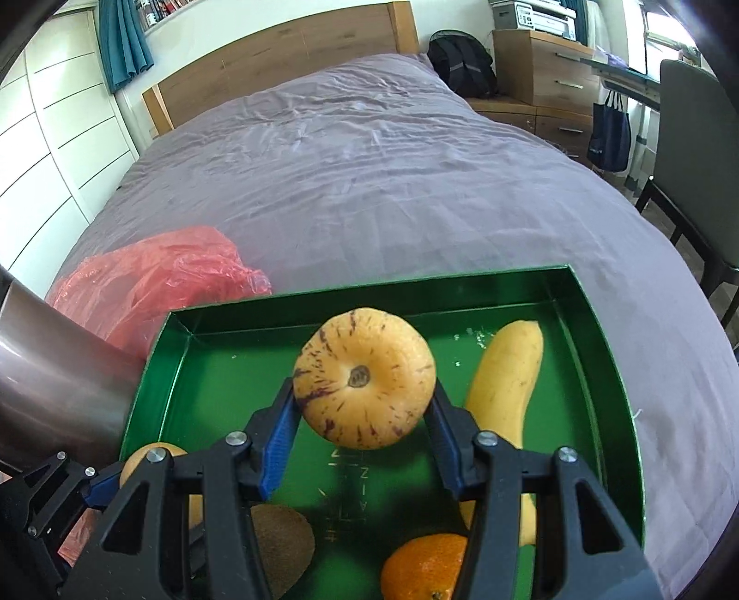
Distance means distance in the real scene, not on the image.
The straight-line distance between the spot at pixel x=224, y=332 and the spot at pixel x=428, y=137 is 42.8 centimetres.
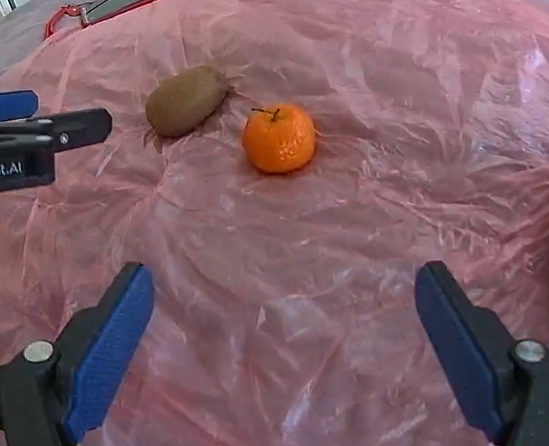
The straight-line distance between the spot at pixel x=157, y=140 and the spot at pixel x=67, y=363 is 25.3 centimetres.
